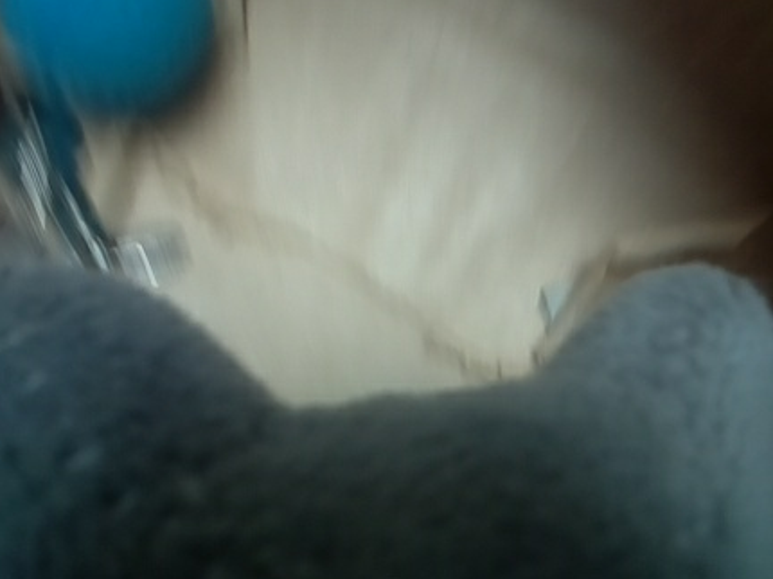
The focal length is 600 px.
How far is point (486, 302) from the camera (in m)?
0.136
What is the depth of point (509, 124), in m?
0.133
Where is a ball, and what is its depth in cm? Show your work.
Position in the image: (103, 2)
Edge pixels: (0, 18), (213, 18)
Size in the image = 213 - 0 = 213 px
Physical size ≈ 3.7 cm
Distance = focal length · physical size / size in the image = 600 · 3.7 / 213 = 10.4 cm
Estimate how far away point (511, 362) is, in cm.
13.6
